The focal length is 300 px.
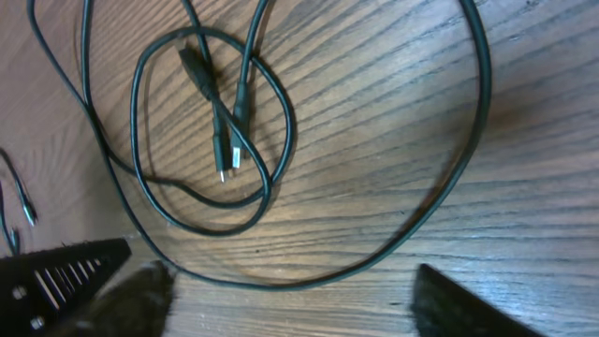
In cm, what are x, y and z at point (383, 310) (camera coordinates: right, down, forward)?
(5.0, 8.2, 17.3)

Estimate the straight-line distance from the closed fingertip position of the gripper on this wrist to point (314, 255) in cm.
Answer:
9.6

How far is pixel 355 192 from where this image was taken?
0.16 m

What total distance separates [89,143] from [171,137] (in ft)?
0.39

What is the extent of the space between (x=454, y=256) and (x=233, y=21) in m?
0.17

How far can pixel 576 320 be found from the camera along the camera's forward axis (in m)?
0.13

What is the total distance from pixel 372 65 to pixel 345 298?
134 mm

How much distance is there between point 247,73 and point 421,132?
0.10m

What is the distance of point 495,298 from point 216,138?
17.0cm

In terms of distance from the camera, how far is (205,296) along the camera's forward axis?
0.26 meters

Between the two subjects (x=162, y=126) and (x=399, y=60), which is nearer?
(x=399, y=60)

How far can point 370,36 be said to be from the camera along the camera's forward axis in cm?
13.8

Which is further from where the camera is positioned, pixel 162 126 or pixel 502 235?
pixel 162 126

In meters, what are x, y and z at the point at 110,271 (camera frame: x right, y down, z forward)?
(-0.133, 0.074, 0.215)

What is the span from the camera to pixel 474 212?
13.6 centimetres

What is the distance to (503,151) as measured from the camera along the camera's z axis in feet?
0.41

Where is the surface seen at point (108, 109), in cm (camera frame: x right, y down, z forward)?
(-15.9, -4.9, 25.5)

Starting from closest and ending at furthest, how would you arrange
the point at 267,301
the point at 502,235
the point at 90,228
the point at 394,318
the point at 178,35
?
the point at 502,235
the point at 394,318
the point at 178,35
the point at 267,301
the point at 90,228

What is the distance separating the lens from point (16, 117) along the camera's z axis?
34.8cm

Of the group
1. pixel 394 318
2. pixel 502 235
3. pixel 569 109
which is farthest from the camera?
pixel 394 318

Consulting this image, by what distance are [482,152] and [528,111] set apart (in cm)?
2.2

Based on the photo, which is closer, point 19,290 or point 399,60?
point 399,60

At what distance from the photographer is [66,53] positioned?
0.26 m

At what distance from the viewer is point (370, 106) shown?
0.15 metres

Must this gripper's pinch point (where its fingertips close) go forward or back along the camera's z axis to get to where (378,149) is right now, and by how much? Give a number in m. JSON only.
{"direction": "forward", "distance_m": 0.055}

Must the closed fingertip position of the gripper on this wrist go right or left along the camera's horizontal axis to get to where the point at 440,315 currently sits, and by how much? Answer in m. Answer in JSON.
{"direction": "right", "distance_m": 0.037}

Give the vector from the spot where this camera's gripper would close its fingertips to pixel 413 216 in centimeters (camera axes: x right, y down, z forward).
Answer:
(5.8, -1.0, 5.6)
